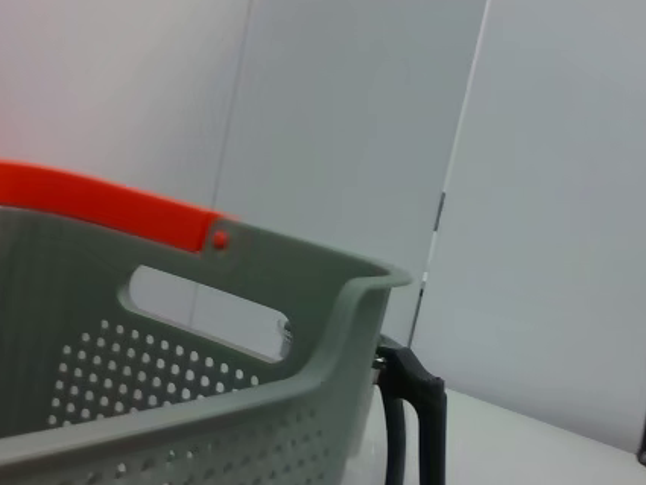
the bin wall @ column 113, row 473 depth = 26.0 centimeters
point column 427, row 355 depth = 102.1 centimeters
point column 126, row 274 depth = 50.1 centimeters
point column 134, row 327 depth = 49.8 centimeters
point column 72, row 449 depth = 23.7 centimeters
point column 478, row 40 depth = 97.3 centimeters
